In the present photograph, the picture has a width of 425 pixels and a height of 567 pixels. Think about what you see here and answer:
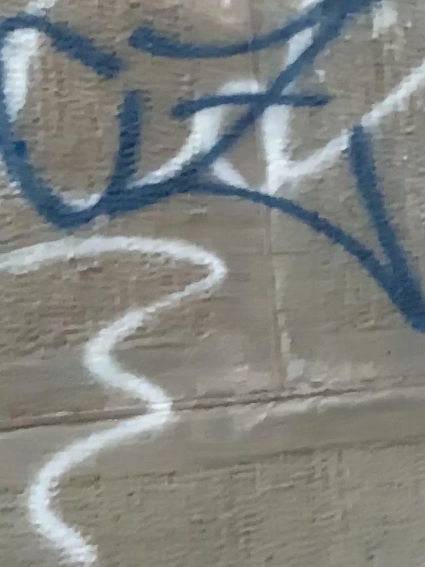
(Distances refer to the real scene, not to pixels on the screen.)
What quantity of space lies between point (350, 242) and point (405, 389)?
0.63 ft

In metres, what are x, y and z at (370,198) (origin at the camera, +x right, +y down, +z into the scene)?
(0.19, -0.10, 1.28)

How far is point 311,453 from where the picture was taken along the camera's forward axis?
123 cm

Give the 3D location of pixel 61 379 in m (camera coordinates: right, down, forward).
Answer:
(-0.16, 0.10, 1.14)

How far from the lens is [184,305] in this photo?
1.19 metres

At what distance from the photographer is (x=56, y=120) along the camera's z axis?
1148 mm

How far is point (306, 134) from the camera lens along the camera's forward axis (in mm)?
1258

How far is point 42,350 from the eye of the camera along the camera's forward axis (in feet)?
3.72

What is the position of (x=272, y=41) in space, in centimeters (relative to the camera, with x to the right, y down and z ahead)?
(7, -29, 125)

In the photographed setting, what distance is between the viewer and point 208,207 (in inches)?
47.6

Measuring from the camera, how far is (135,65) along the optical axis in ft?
3.88

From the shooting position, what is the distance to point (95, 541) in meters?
1.14

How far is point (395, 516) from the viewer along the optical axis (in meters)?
1.27
